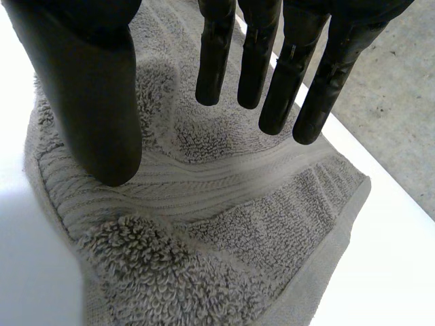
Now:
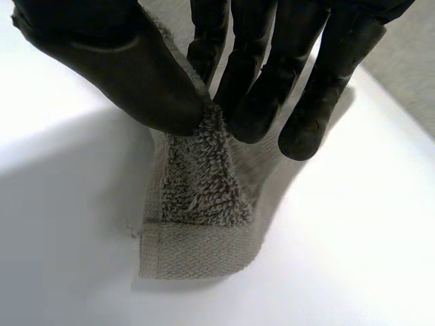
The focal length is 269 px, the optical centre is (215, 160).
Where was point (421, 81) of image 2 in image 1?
[430, 174]
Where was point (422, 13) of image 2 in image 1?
[426, 112]
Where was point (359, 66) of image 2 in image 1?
[368, 154]
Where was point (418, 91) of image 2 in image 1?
[428, 184]
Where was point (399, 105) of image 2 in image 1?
[410, 196]
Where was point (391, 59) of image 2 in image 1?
[399, 150]
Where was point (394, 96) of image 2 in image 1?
[403, 186]
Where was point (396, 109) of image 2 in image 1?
[408, 200]
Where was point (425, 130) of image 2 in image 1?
out of view
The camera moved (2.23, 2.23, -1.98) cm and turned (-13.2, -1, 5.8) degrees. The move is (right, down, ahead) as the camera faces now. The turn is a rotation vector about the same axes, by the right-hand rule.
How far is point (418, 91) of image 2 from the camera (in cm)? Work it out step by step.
Same point in image 1: (428, 184)
Lens distortion: small
Corrected for the turn = (428, 184) rotated by (13.2, 1, -5.8) degrees = (437, 99)
Parallax in x = 437 - 418 = 19 px
Pixels from centre = 437 - 215 = 222 px
Depth = (focal length * move right - pixels from centre * move ahead) / parallax = (269 * 2.23 - 222 * (-1.98)) / 19 = (599.87 - (-439.56)) / 19 = 1039.43 / 19 = 54.7 cm
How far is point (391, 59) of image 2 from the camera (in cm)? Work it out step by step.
Same point in image 1: (399, 150)
Lens distortion: small
Corrected for the turn = (399, 150) rotated by (13.2, 1, -5.8) degrees = (409, 66)
Parallax in x = 409 - 391 = 18 px
Pixels from centre = 409 - 215 = 194 px
Depth = (focal length * move right - pixels from centre * move ahead) / parallax = (269 * 2.23 - 194 * (-1.98)) / 18 = (599.87 - (-384.12)) / 18 = 983.99 / 18 = 54.7 cm
